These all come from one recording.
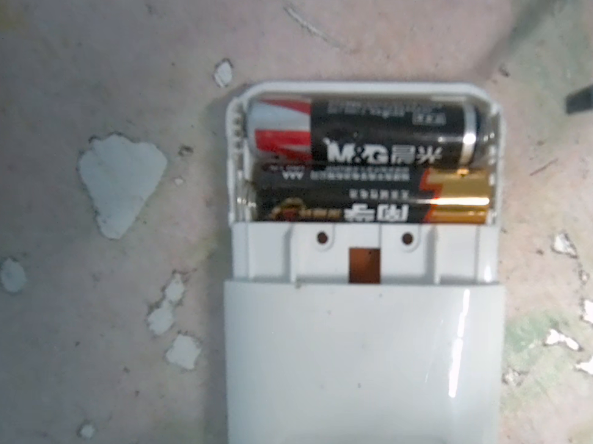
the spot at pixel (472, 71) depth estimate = 8.9 centimeters.
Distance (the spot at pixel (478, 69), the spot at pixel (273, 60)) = 4.4 centimeters.
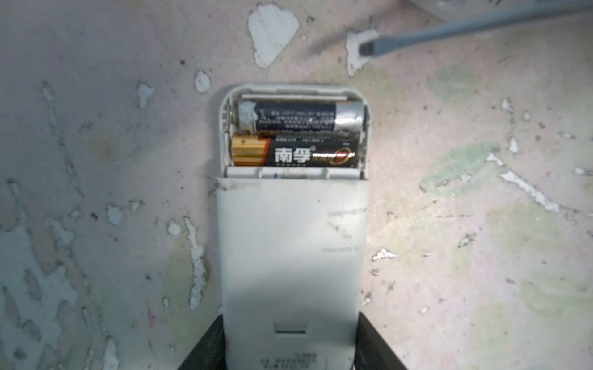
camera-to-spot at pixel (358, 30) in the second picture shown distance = 8.0 centimeters.
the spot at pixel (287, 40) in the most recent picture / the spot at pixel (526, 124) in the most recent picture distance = 10.3 centimeters.
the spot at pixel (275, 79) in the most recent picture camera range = 8.2 centimeters.
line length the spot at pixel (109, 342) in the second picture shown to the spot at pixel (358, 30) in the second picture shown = 16.8 centimeters.
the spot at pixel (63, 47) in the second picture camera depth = 7.9 centimeters.
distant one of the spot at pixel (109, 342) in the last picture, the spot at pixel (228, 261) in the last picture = The spot at pixel (109, 342) in the last picture.
